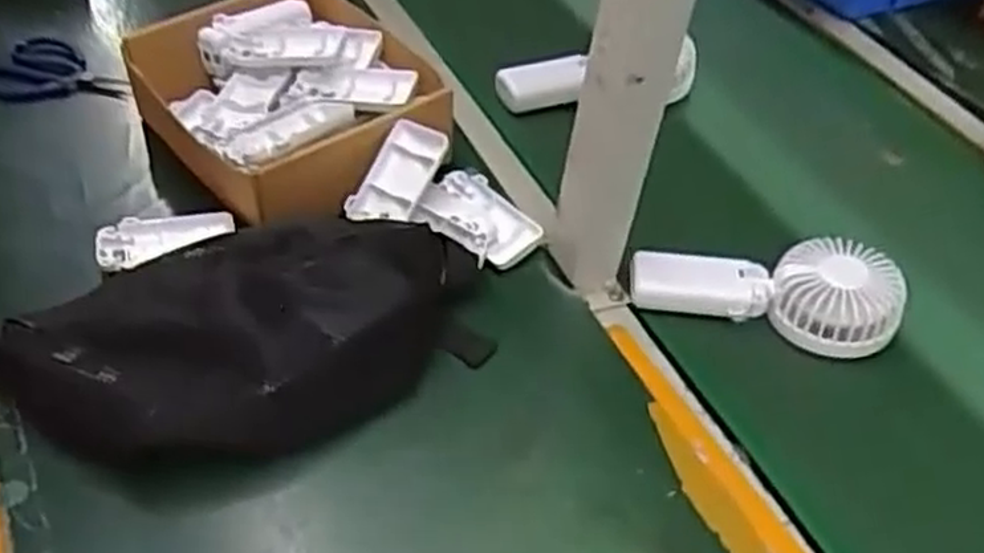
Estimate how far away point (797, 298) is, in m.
0.651
